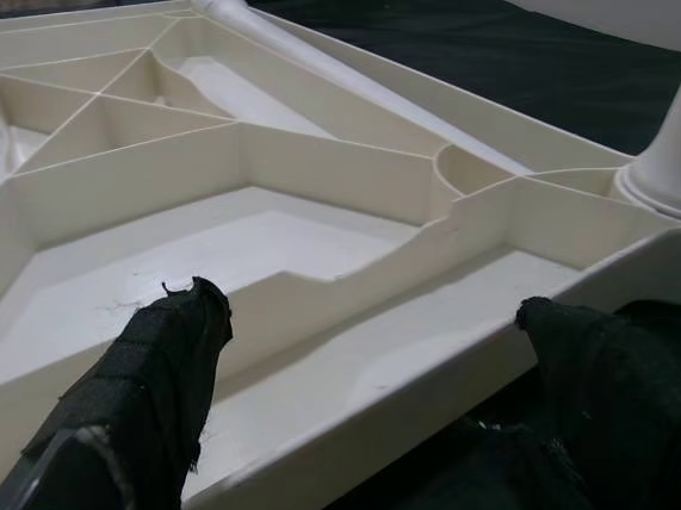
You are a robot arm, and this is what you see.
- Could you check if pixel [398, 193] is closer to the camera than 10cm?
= nope
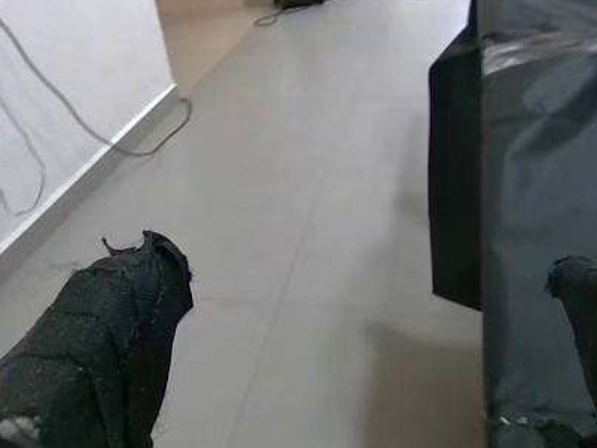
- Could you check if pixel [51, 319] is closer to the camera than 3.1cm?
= nope
